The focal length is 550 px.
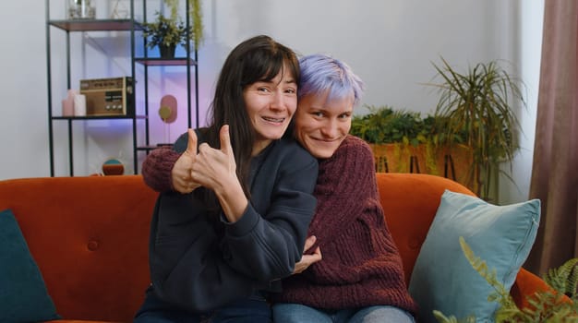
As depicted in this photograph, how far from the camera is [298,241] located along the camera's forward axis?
50.6 inches

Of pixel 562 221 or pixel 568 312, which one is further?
pixel 562 221

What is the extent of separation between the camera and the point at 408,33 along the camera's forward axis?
13.7ft

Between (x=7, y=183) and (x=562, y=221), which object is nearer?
(x=7, y=183)

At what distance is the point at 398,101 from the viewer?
4.23 metres

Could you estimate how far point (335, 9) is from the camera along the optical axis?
4250 mm

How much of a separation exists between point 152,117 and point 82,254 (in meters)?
2.83

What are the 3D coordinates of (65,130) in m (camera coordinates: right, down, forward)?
(-1.80, -0.25, 4.41)

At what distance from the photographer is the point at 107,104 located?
409 cm

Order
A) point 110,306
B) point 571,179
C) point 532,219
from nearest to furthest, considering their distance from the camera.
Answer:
point 532,219 → point 110,306 → point 571,179

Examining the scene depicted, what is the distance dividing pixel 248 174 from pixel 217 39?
3.15 metres

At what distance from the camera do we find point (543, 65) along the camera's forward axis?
9.31 ft

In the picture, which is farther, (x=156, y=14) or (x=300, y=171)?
(x=156, y=14)

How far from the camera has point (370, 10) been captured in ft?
13.9

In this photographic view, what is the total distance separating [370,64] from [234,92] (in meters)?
2.99

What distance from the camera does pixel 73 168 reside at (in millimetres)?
4469

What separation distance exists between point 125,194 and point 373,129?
1965 mm

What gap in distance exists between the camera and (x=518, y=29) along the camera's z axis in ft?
12.1

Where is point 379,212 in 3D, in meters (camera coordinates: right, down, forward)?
(0.25, 0.14, 1.48)

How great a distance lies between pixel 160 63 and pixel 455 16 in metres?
2.29

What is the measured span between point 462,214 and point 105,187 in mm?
1135

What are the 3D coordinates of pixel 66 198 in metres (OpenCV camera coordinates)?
(-0.74, 0.12, 1.81)

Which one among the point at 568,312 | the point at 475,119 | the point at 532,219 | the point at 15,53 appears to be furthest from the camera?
the point at 15,53
